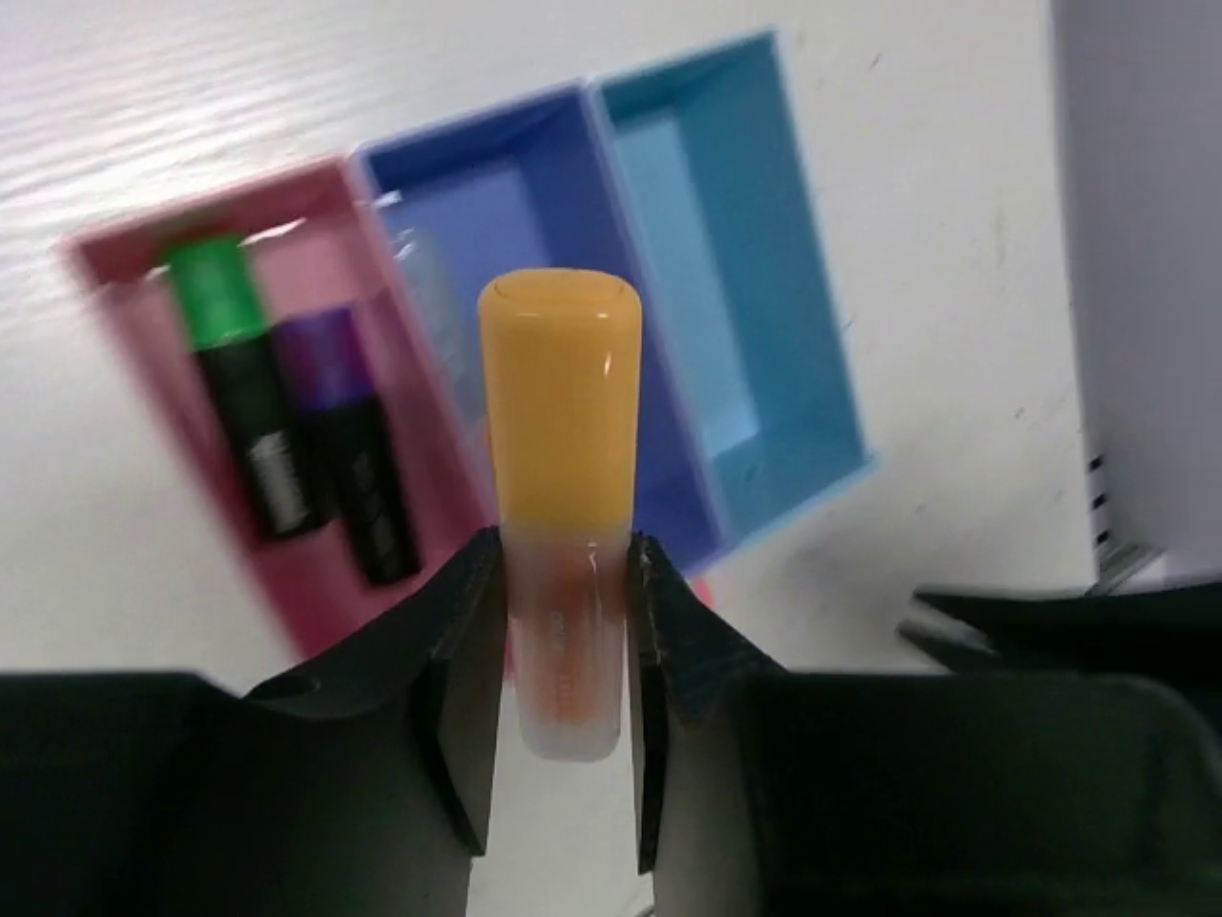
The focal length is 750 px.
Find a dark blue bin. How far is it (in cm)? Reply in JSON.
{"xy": [543, 180], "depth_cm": 27.4}
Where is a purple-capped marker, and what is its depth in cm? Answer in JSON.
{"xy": [348, 451], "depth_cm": 26.6}
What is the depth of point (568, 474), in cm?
12.2
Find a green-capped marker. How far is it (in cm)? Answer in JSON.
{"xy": [239, 381], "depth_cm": 24.7}
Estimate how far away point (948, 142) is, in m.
0.385
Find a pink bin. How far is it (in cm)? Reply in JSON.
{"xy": [132, 268], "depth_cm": 22.9}
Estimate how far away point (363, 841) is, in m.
0.062
